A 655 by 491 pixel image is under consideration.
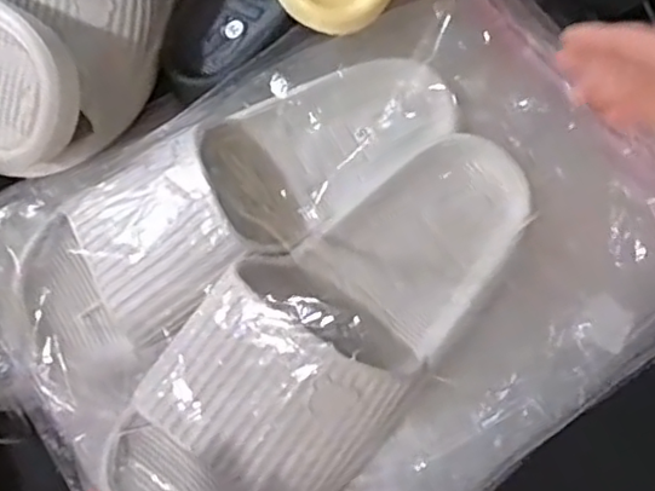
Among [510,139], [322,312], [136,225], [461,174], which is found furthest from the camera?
[510,139]

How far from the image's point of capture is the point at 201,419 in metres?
0.357

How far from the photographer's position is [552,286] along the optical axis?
0.416m

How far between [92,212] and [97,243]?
27mm

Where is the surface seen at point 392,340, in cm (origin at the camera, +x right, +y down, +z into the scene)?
(3.7, 5.2, 39.3)

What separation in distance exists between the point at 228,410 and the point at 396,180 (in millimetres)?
157

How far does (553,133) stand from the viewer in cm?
44.7

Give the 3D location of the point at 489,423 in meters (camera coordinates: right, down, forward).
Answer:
(0.089, 0.098, 0.385)

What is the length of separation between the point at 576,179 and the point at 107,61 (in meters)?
0.309

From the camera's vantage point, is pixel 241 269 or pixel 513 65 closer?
pixel 241 269

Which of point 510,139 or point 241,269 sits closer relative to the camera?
point 241,269

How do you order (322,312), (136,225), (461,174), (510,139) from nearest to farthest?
(322,312) → (136,225) → (461,174) → (510,139)

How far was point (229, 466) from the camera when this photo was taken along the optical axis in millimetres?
358

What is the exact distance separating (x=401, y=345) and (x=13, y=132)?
0.805 ft

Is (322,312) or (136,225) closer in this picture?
(322,312)

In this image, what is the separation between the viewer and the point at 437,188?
41.2 cm

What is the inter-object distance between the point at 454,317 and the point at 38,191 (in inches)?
10.55

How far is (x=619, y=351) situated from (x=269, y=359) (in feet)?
0.644

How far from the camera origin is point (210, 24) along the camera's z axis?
50.7cm

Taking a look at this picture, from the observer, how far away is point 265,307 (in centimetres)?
34.7

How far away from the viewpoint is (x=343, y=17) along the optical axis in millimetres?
445

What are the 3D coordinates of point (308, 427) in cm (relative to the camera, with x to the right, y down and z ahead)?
(-0.9, 8.9, 35.1)

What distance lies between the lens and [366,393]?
1.153ft
